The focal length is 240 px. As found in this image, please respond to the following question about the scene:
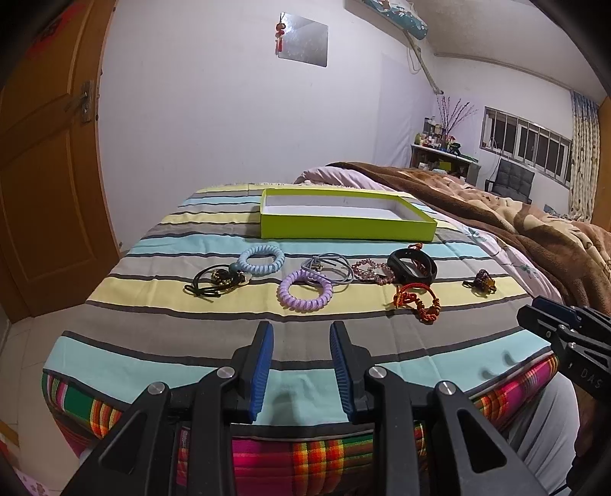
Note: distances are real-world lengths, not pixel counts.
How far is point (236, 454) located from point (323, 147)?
1797 millimetres

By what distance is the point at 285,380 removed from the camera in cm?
14.4

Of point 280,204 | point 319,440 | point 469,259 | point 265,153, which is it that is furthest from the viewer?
point 265,153

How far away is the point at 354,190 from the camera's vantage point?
1.900ft

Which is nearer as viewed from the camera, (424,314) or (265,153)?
(424,314)

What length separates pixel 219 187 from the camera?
1.846 ft

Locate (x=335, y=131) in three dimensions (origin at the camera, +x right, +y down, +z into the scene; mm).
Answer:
(245, -1028, 1563)

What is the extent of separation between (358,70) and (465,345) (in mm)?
2060

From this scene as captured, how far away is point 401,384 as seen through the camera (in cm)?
6.9

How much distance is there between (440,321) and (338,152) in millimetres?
1769

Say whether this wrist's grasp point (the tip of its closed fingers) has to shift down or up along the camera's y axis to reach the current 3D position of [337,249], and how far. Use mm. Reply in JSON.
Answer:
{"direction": "up", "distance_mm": 56}

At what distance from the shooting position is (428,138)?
83.66 inches

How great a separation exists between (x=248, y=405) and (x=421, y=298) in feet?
0.713

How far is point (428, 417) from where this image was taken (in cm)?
6.1

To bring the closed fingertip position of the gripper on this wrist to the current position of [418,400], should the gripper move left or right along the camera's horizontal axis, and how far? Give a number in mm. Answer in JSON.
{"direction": "right", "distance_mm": 40}

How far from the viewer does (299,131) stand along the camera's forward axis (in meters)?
1.413

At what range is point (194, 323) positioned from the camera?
180mm

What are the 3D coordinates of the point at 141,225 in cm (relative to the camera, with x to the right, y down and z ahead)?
(-94.6, -24.1, 112.7)

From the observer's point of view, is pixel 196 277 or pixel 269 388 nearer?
pixel 269 388

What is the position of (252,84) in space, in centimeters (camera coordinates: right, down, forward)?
(-30.1, -109.0, 107.2)

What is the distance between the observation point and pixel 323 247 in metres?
0.310

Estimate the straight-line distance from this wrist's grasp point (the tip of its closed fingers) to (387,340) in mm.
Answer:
88

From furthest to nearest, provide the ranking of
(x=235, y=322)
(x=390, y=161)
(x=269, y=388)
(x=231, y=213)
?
(x=390, y=161) > (x=231, y=213) > (x=235, y=322) > (x=269, y=388)

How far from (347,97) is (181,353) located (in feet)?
6.400

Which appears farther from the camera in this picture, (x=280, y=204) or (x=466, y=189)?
(x=466, y=189)

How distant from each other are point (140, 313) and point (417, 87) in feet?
9.669

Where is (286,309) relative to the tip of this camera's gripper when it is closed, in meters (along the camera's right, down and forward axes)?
(-0.014, 0.004, 0.076)
